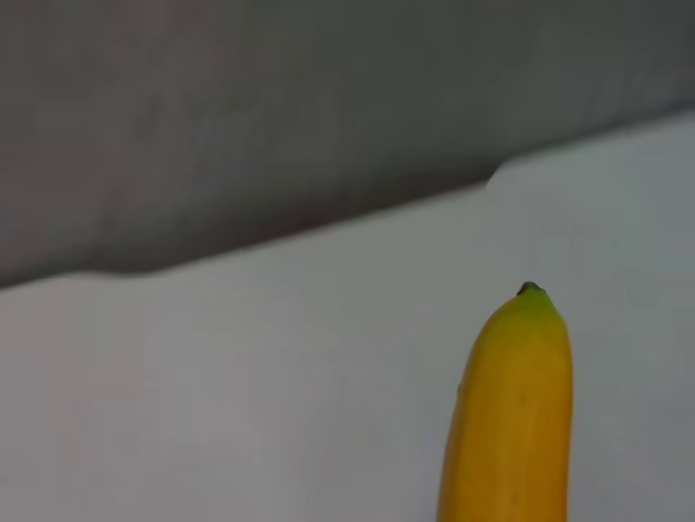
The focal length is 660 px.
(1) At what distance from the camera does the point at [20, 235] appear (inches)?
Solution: 17.7
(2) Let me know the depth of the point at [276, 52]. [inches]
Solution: 17.9
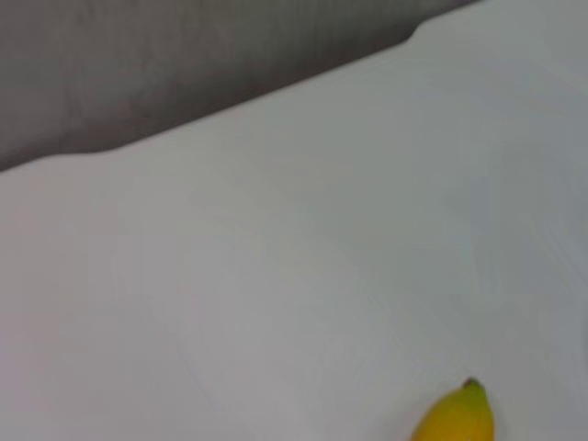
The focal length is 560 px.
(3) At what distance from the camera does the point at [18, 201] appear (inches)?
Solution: 16.1
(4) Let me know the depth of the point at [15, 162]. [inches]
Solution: 17.7
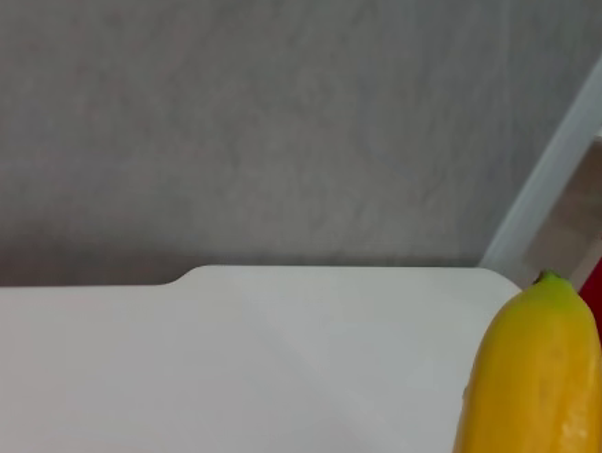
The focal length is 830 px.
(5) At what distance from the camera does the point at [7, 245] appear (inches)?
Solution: 20.6
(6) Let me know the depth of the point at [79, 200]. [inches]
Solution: 20.9
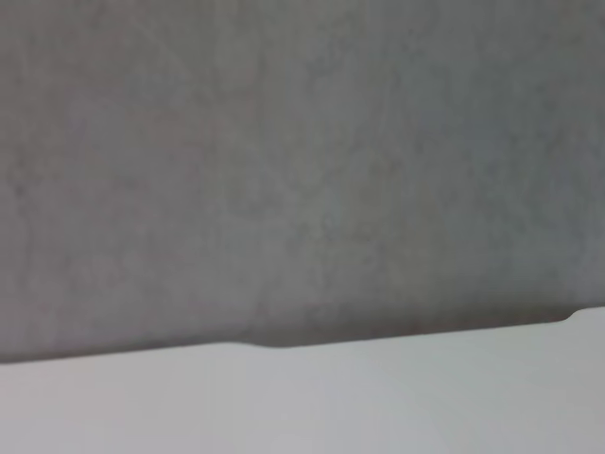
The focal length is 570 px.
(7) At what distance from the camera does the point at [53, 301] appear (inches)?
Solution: 19.1
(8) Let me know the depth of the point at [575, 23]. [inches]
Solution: 21.2
